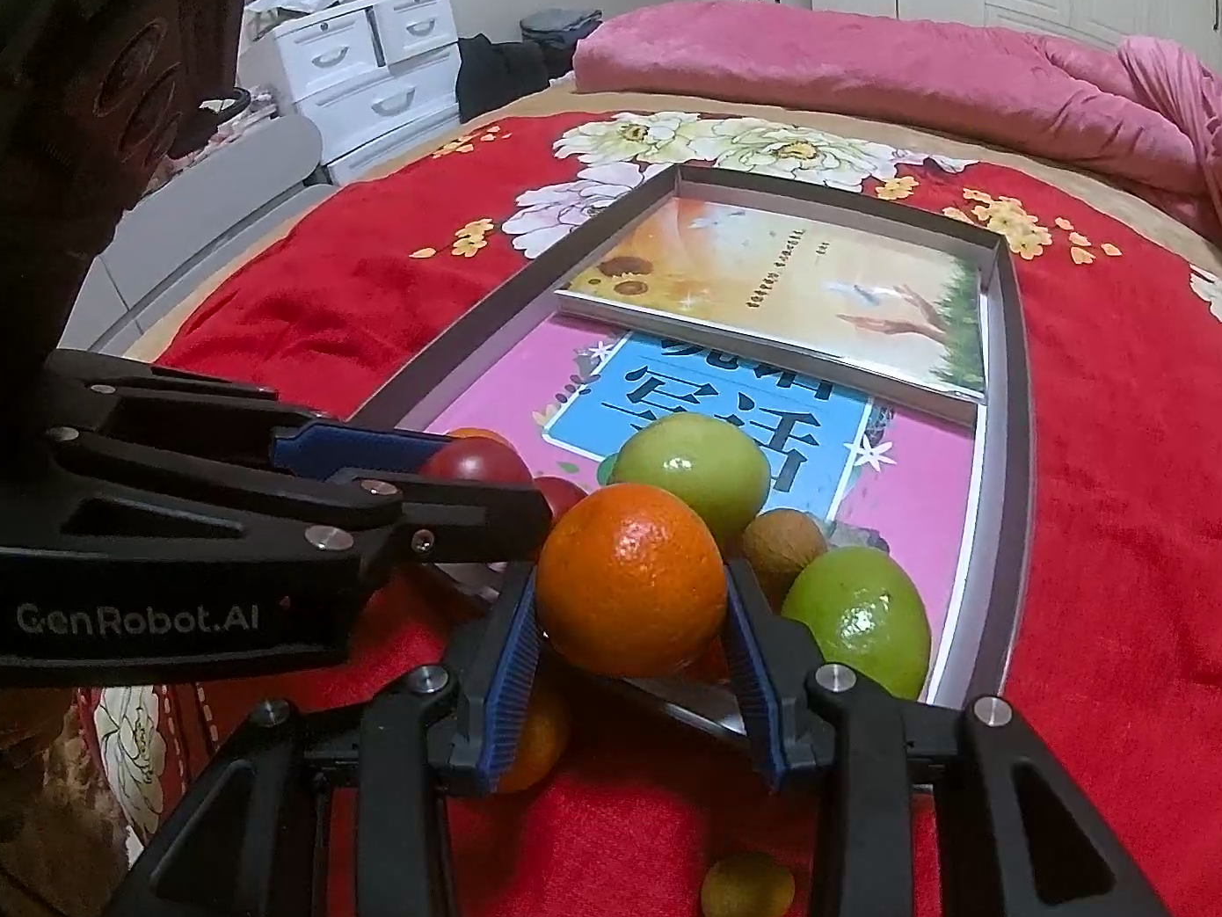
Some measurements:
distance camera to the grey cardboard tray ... 13.3 cm.
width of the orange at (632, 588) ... 3.8 cm.
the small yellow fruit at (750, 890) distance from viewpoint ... 9.1 cm.
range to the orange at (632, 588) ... 9.7 cm.
